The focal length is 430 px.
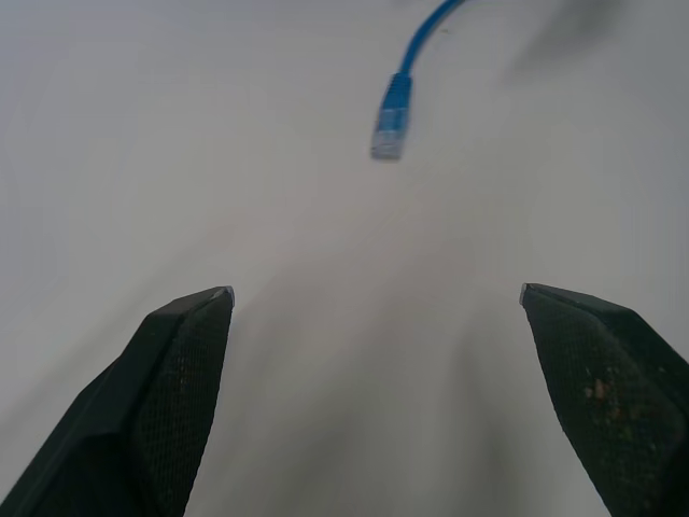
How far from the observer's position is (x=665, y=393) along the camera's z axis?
59 mm

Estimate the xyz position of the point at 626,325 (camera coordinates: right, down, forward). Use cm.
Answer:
(4.7, 1.1, 7.0)

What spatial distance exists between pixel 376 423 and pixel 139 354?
0.070 metres

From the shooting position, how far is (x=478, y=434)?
114mm

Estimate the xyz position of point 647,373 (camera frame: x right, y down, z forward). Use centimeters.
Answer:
(4.5, 1.7, 6.2)

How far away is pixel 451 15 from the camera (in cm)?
21.1

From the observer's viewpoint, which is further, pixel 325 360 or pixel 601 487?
pixel 325 360

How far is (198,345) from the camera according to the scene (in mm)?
79

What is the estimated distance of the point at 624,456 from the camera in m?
0.065

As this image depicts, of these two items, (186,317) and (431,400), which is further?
(431,400)

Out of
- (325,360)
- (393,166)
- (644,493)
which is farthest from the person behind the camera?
(393,166)

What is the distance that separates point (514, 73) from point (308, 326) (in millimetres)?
151

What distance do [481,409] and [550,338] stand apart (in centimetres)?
3.9

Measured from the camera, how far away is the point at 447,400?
122 millimetres

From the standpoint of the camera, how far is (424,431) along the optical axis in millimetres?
117

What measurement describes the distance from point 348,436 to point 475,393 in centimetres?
3.8

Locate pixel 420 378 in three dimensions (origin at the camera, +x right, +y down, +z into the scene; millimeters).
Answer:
(22, 35, 125)

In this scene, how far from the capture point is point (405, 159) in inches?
6.62

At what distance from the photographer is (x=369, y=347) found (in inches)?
5.01

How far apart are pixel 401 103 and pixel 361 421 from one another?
0.129m

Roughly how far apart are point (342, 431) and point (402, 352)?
30mm

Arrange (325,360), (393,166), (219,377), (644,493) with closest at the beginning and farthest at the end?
(644,493) → (219,377) → (325,360) → (393,166)
